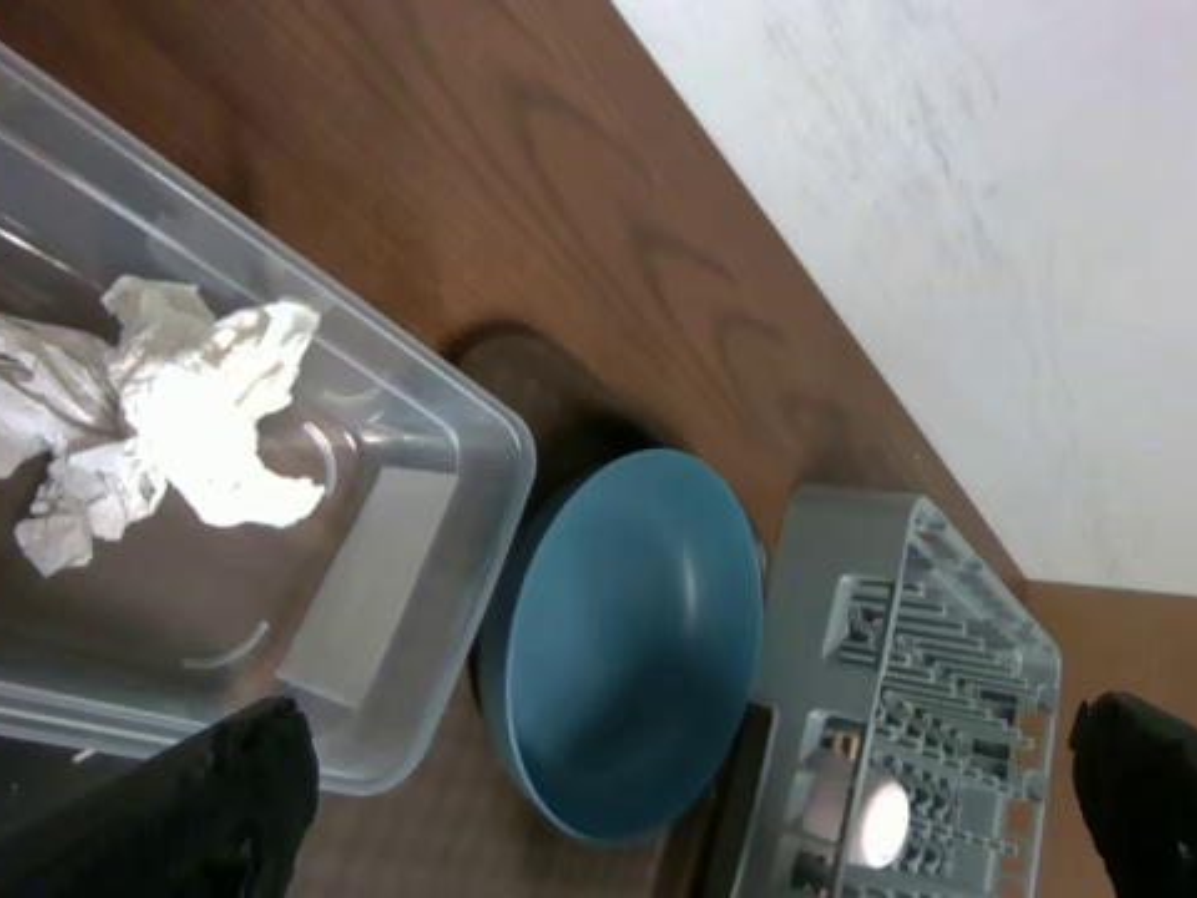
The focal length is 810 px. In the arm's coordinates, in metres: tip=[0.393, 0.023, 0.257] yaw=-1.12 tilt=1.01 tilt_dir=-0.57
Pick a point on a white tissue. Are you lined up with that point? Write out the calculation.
White tissue: pixel (11, 387)
Where the gripper would land if it went straight down: (12, 552)
Error right in the image ~ -0.010 m
Error up in the image ~ 0.050 m
Image right, in the arm's axes = (cos(yaw), sin(yaw)) = (cos(-1.12), sin(-1.12)) = (0.436, -0.900)
Image up, in the arm's axes = (-sin(yaw), cos(yaw)) = (0.900, 0.436)
Move = error right * image right + error up * image up = -0.010 * (0.436, -0.900) + 0.050 * (0.900, 0.436) = (0.041, 0.031) m
Target = tip + move = (0.393, 0.023) + (0.041, 0.031) = (0.434, 0.054) m
Length of the move = sqrt(0.041**2 + 0.031**2) = 0.051 m
Lined up (within 0.02 m)? 0.051 >= 0.02, so no
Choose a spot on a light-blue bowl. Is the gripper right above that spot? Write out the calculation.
Light-blue bowl: pixel (619, 644)
Where the gripper would land if it went straight down: (12, 552)
Error right in the image ~ 0.281 m
Error up in the image ~ -0.079 m
Image right, in the arm's axes = (cos(yaw), sin(yaw)) = (cos(-1.12), sin(-1.12)) = (0.436, -0.900)
Image up, in the arm's axes = (-sin(yaw), cos(yaw)) = (0.900, 0.436)
Move = error right * image right + error up * image up = 0.281 * (0.436, -0.900) + (-0.079) * (0.900, 0.436) = (0.051, -0.287) m
Target = tip + move = (0.393, 0.023) + (0.051, -0.287) = (0.444, -0.264) m
Length of the move = sqrt(0.051**2 + (-0.287)**2) = 0.291 m
Lined up (within 0.02 m)? 0.291 >= 0.02, so no
